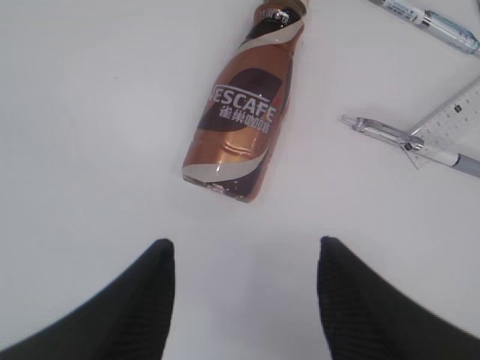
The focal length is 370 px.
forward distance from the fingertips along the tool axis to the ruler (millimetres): 184
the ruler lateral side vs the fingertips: right
